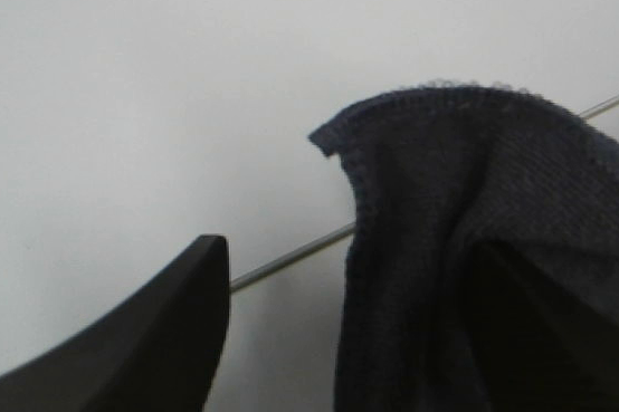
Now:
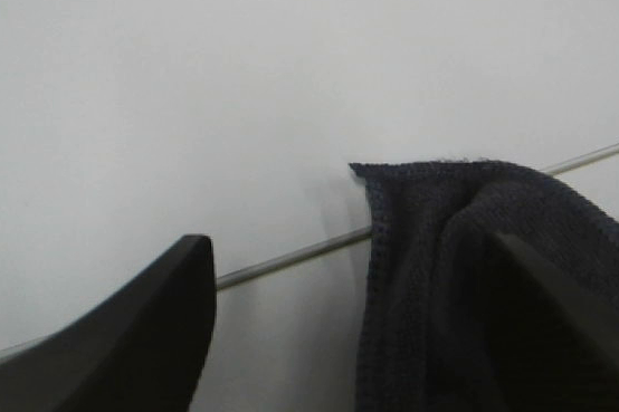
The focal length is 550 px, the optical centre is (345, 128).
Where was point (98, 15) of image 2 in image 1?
[72, 59]
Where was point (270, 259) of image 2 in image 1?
[254, 267]
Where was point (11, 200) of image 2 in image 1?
[15, 244]
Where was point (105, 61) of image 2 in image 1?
[83, 103]
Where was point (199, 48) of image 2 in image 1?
[168, 78]
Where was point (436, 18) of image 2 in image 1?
[387, 19]
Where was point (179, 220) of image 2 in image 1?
[167, 242]
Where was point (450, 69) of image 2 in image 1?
[404, 67]
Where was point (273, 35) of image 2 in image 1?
[236, 56]
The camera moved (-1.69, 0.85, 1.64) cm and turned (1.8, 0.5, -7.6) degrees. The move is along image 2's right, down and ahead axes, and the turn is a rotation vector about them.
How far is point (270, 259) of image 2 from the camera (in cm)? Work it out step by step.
Match in image 1: (254, 267)
Lens distortion: small
Corrected for the turn = (254, 267) rotated by (-1.8, -0.5, 7.6) degrees = (229, 272)
Shift in x = 229 - 270 = -41 px
Pixels from centre = 229 - 345 = -116 px
Depth = (focal length * move right - pixels from centre * move ahead) / shift = (550 * (-1.69) - (-116) * 1.64) / (-41) = (-929.5 - (-190.24)) / (-41) = -739.26 / (-41) = 18.0 cm
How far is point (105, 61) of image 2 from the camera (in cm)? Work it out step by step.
Match in image 1: (83, 103)
Lens distortion: small
Corrected for the turn = (83, 103) rotated by (-1.8, -0.5, 7.6) degrees = (82, 85)
Shift in y = 85 - 61 = 24 px
Pixels from centre = 85 - 128 = -43 px
Depth = (focal length * move down - pixels from centre * move ahead) / shift = (550 * 0.85 - (-43) * 1.64) / 24 = (467.5 - (-70.52)) / 24 = 538.02 / 24 = 22.4 cm
